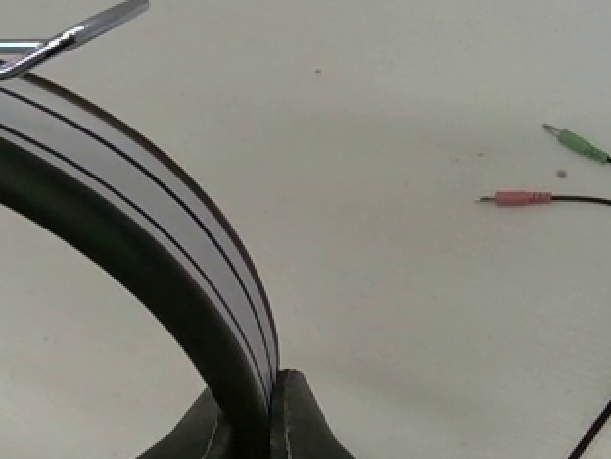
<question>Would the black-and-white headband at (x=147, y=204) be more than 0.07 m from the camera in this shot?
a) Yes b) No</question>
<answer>a</answer>
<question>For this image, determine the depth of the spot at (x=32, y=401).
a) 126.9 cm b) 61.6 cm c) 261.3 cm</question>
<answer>b</answer>
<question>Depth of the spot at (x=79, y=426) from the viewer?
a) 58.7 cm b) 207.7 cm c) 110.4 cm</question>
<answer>a</answer>
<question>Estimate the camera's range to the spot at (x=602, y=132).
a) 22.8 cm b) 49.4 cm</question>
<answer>b</answer>
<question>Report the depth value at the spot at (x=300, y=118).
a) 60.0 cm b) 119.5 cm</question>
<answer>a</answer>
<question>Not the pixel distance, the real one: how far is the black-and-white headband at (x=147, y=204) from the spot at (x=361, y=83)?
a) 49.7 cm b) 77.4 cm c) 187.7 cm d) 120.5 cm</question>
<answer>a</answer>
